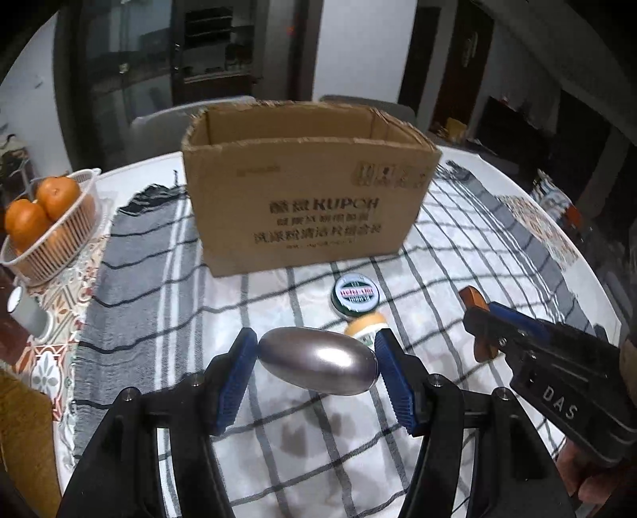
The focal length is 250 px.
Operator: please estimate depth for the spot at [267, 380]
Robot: around 19.0 centimetres
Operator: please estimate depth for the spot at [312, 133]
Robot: around 28.6 centimetres
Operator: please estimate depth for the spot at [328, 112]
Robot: around 26.6 centimetres
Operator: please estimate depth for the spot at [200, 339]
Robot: around 20.0 centimetres
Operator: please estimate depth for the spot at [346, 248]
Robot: around 26.8 centimetres
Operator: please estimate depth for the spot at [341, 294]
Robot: around 23.5 centimetres
